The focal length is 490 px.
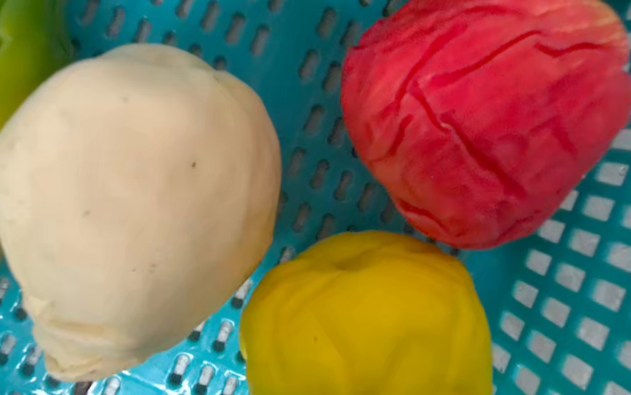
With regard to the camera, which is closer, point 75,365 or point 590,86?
point 590,86

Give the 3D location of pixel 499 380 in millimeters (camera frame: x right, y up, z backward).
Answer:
(65, -59, -175)

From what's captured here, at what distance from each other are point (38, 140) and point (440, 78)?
0.092m

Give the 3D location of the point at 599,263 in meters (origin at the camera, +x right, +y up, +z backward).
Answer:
(0.088, -0.019, -0.149)

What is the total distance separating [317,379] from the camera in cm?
11.4

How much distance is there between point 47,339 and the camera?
12.3cm

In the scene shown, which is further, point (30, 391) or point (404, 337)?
point (30, 391)

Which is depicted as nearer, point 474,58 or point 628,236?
point 474,58

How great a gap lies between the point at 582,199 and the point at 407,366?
89mm

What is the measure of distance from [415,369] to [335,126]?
8.5cm

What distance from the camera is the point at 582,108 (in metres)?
0.107

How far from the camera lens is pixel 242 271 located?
5.24 inches

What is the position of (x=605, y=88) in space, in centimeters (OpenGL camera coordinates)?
(6.6, 2.3, -10.7)

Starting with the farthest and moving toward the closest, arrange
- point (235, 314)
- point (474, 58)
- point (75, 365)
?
point (235, 314) > point (75, 365) > point (474, 58)

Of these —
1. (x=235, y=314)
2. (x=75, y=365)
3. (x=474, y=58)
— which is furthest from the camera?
(x=235, y=314)

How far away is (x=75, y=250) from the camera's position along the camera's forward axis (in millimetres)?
117

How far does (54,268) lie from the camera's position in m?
0.120

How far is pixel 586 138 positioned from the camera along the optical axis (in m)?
0.110

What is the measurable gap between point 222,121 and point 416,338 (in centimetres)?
6.6

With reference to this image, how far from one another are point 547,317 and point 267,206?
0.101 metres

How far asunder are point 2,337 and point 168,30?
0.114 meters

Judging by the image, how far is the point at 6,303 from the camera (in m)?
0.178

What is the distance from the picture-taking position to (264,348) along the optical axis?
12.3 cm
